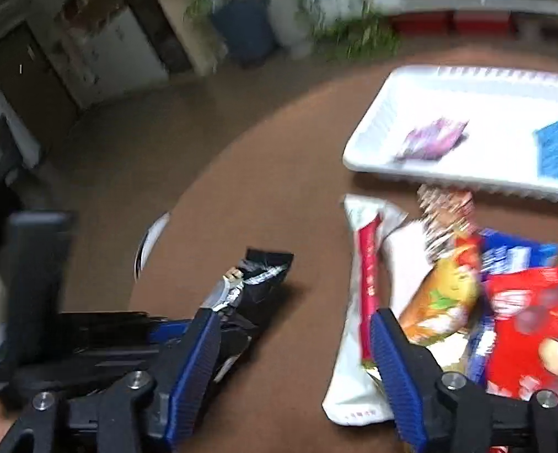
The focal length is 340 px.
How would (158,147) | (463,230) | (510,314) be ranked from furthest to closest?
(158,147), (463,230), (510,314)

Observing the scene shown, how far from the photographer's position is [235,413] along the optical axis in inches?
7.69

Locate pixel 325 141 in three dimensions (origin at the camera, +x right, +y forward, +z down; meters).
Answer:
(0.052, 0.373, -0.096)

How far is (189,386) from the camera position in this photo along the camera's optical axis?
7.7 centimetres

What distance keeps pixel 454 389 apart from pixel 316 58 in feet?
7.507

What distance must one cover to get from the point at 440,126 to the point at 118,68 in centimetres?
410.8

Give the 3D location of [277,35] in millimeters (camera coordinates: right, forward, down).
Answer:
(-21, 2079, -1320)

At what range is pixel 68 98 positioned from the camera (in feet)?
13.298

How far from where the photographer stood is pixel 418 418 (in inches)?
2.44

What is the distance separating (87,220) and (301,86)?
153.6 cm

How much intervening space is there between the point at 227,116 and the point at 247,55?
0.736 meters

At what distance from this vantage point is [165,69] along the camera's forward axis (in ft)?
10.153

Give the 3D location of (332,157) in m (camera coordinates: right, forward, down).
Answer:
(0.056, 0.346, -0.072)

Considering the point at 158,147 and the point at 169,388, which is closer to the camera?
the point at 169,388

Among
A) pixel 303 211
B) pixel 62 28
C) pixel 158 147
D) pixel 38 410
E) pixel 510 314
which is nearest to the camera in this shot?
pixel 38 410

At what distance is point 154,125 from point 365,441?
2658mm

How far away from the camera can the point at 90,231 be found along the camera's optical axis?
1811 millimetres

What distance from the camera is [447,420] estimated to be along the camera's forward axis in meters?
0.060

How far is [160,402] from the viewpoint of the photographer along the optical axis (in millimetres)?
68

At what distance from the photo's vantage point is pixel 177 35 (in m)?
2.649

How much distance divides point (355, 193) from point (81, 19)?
4.369 metres

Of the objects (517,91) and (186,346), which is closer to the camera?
(186,346)

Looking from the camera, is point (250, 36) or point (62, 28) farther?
point (62, 28)
